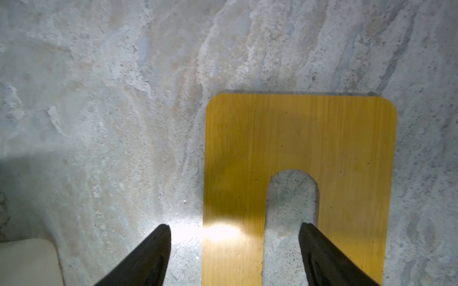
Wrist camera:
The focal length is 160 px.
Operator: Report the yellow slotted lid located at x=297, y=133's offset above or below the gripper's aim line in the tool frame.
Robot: up by 4.2 cm
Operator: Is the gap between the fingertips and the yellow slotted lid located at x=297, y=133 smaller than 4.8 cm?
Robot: no
